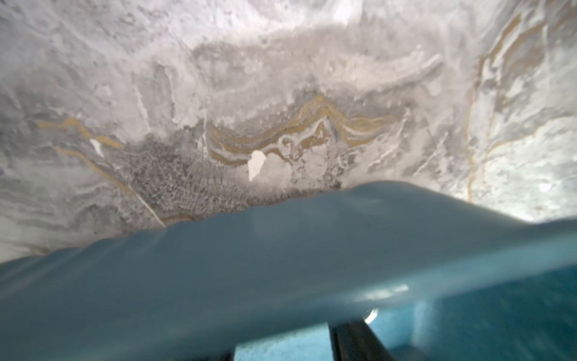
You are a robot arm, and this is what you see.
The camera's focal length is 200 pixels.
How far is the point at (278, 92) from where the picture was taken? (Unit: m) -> 0.078
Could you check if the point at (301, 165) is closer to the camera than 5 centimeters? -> no
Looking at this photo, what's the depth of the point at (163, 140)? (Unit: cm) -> 7.8
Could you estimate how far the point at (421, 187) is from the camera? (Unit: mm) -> 98
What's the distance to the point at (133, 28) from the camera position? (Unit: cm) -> 6.7
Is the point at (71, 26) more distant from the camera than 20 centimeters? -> no
